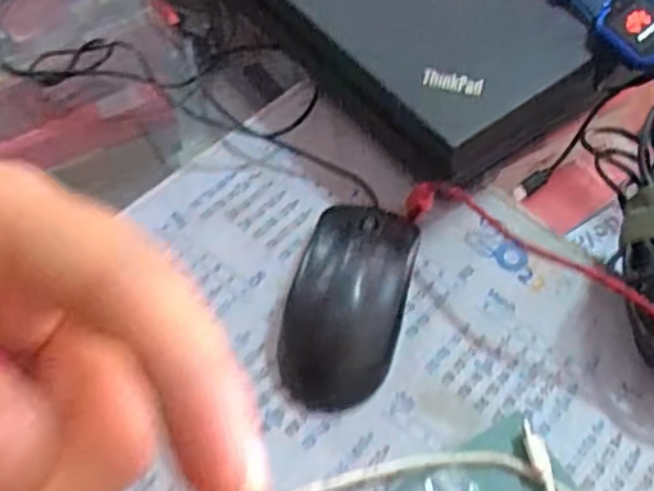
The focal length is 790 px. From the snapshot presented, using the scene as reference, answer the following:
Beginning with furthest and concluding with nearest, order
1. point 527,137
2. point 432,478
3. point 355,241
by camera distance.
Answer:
point 527,137, point 355,241, point 432,478

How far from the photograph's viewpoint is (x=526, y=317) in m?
0.41

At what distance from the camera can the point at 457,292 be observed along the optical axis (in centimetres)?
41.8

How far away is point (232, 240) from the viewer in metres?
0.44

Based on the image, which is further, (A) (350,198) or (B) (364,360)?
(A) (350,198)

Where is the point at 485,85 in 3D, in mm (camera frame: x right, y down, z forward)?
(85, -86, 418)

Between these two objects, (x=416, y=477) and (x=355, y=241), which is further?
(x=355, y=241)

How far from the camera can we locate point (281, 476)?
0.36 m

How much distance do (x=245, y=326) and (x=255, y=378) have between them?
0.099ft

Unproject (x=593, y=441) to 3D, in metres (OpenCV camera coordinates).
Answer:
(0.126, 0.093, 0.373)

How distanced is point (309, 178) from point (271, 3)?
0.11m

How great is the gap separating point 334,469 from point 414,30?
24.4cm

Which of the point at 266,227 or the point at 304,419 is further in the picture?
the point at 266,227

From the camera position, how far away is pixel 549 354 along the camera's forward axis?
39.9cm

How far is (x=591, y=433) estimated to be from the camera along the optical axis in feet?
1.23

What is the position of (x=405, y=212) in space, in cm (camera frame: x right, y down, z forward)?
(4.3, -1.8, 42.8)

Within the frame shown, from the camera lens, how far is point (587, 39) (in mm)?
427

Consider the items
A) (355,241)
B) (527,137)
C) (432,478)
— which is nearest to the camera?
(432,478)

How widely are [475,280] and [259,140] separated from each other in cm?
15.0

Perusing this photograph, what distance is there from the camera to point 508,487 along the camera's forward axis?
357 millimetres

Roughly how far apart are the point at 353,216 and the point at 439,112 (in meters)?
0.07

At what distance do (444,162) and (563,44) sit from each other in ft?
0.33

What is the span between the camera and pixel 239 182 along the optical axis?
45.8 centimetres
